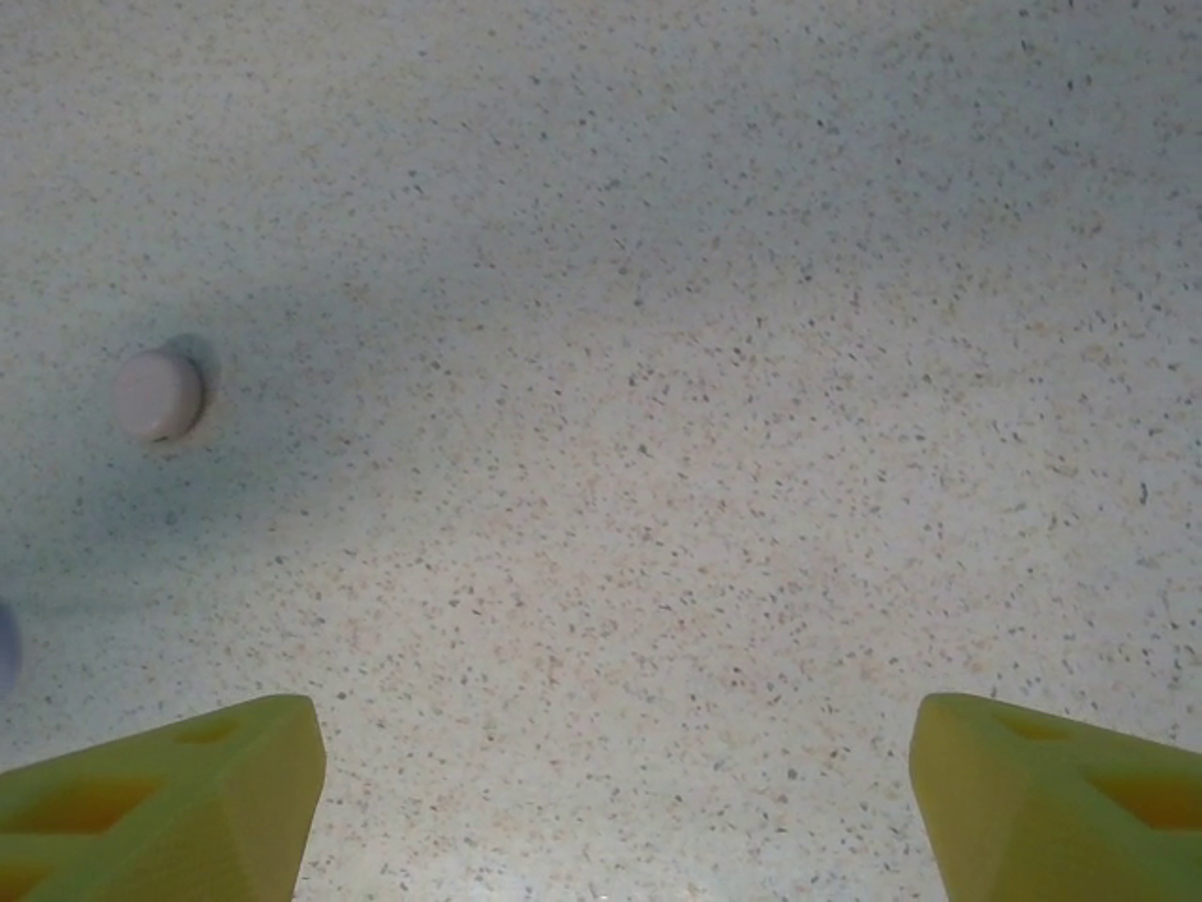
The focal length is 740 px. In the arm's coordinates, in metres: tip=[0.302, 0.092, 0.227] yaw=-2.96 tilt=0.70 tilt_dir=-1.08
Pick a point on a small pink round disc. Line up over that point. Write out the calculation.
Small pink round disc: pixel (156, 389)
Where the gripper would land: (745, 647)
Offset right in the picture ≈ -0.290 m
Offset up in the picture ≈ 0.125 m
Picture right, in the arm's axes = (cos(yaw), sin(yaw)) = (cos(-2.96), sin(-2.96)) = (-0.984, -0.181)
Picture up, in the arm's axes = (-sin(yaw), cos(yaw)) = (0.181, -0.984)
Move = offset right * picture right + offset up * picture up = -0.290 * (-0.984, -0.181) + 0.125 * (0.181, -0.984) = (0.308, -0.071) m
New position = tip + move = (0.302, 0.092) + (0.308, -0.071) = (0.610, 0.021) m
Length of the move = sqrt(0.308^2 + (-0.071)^2) = 0.316 m
Lined up before moving (within 0.02 m)? 0.316 >= 0.02, so no
